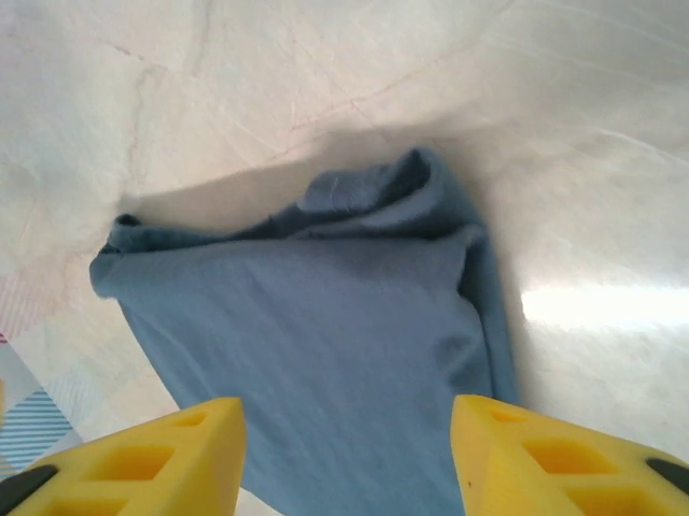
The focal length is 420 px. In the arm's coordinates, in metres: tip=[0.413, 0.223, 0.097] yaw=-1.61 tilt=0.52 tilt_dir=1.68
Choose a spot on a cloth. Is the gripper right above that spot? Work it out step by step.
Cloth: at (377, 246)
Going straight down, the gripper lands at: (429, 293)
Offset right in the image ≈ -0.022 m
Offset up in the image ≈ 0.007 m
Image right, in the arm's axes = (cos(yaw), sin(yaw)) = (cos(-1.61), sin(-1.61)) = (-0.039, -0.999)
Image up, in the arm's axes = (-sin(yaw), cos(yaw)) = (0.999, -0.039)
Move = offset right × image right + offset up × image up = -0.022 × (-0.039, -0.999) + 0.007 × (0.999, -0.039) = (0.008, 0.022) m
New position = tip + move = (0.413, 0.223) + (0.008, 0.022) = (0.421, 0.245) m
Length of the move = √(0.008² + 0.022²) = 0.023 m
Lined up (within 0.02 m)? 0.023 ≥ 0.02, so no
